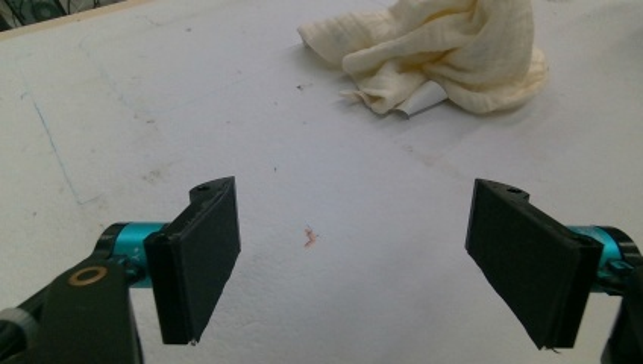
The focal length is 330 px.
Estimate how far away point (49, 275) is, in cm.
16.3
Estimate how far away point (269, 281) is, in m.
0.161
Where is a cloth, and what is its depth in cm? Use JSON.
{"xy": [443, 58], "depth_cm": 24.6}
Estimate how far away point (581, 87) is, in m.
0.268
